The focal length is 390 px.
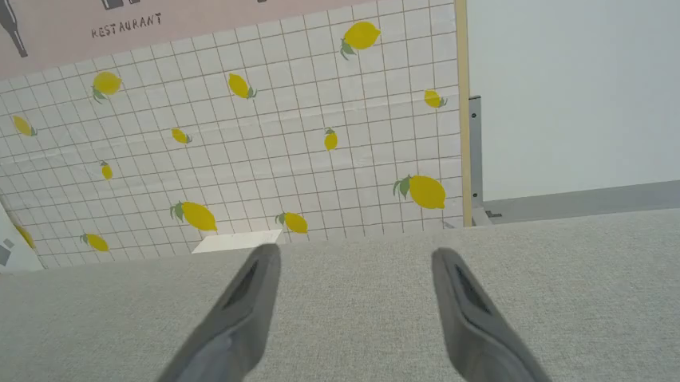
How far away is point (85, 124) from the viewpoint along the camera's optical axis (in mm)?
972

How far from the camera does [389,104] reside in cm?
85.8

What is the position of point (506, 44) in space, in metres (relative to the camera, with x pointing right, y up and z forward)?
(0.391, 0.344, 0.951)

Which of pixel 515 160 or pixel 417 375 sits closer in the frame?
pixel 417 375

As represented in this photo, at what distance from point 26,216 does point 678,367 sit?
1.409 metres

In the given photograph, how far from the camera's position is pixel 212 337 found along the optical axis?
76 mm

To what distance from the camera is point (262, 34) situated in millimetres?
843

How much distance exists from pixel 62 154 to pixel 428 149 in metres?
0.916

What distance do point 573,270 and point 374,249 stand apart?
18.0cm

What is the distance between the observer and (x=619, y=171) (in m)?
1.025

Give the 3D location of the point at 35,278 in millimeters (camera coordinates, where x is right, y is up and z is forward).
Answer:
(-406, -117, 511)

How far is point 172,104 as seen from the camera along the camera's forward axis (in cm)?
92.5

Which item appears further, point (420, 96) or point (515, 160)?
point (515, 160)

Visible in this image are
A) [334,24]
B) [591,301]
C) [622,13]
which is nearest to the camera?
[591,301]

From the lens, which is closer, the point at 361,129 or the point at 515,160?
the point at 361,129

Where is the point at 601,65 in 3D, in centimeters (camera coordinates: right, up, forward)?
(61.5, 29.4, 94.1)

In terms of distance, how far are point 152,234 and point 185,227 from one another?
10.5 centimetres

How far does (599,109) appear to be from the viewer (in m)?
0.977

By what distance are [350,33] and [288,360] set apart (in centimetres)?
70.2

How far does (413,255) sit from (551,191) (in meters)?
0.853

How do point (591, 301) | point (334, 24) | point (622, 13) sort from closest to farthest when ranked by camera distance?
1. point (591, 301)
2. point (334, 24)
3. point (622, 13)

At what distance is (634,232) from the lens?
35.6cm

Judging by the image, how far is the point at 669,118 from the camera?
3.162ft
